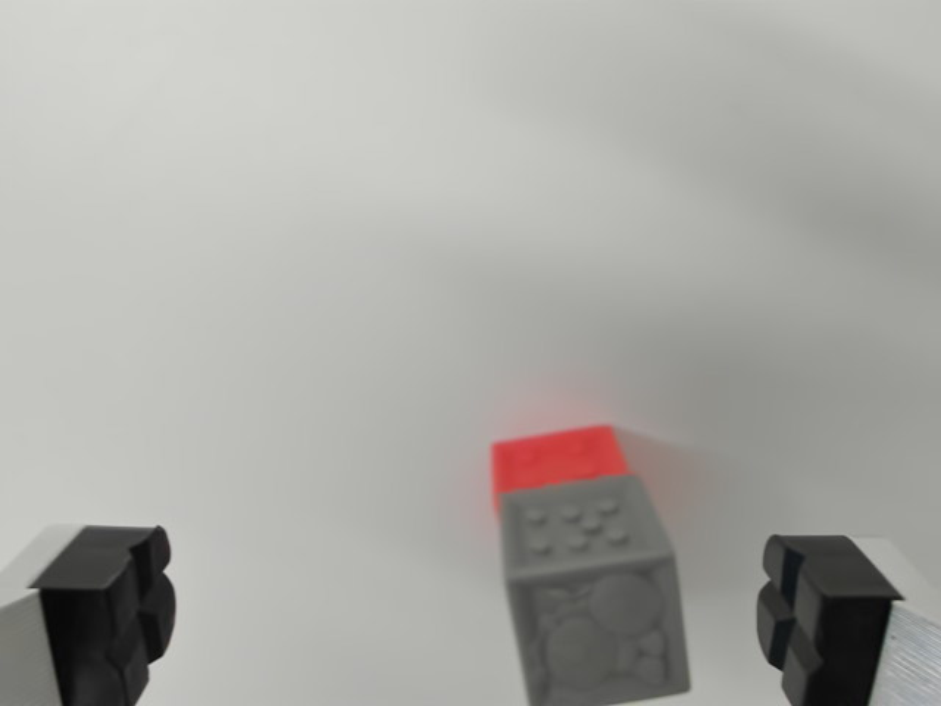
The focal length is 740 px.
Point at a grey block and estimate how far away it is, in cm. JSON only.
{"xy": [590, 562], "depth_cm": 23.0}
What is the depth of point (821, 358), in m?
0.321
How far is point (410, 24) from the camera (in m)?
0.281
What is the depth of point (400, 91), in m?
0.288
